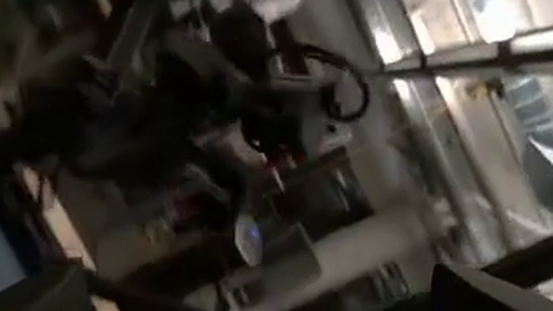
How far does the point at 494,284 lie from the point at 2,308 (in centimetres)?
7.9

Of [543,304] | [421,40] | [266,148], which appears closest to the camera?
[543,304]

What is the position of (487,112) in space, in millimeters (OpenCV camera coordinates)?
(1632, -330, 4647)

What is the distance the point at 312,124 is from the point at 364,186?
4.348 m

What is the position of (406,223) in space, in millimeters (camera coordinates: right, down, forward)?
(1053, 567, 4779)

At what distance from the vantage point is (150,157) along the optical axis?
0.412 m

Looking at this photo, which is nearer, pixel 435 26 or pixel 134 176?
pixel 134 176

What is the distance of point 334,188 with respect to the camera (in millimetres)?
4717

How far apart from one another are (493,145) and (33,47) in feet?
11.398

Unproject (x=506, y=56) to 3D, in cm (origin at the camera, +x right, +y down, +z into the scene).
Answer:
(109.0, -46.8, 286.9)

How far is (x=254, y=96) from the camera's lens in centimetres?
46.6

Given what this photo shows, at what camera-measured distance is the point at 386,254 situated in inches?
185.66

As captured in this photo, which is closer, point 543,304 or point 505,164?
point 543,304

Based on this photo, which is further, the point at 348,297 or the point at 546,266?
the point at 348,297

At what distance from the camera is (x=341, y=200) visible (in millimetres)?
4716

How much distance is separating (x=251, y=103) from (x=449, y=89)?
4417 mm

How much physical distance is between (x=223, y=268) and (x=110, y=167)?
1202 mm

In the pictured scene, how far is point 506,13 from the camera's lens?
12.557 ft

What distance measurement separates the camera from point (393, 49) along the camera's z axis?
15.159ft

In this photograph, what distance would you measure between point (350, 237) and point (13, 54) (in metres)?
2.915

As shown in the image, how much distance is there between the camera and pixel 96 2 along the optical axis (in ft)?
8.850

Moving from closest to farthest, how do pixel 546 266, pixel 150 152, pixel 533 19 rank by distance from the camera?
pixel 150 152
pixel 546 266
pixel 533 19

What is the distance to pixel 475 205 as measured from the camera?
487.1 cm
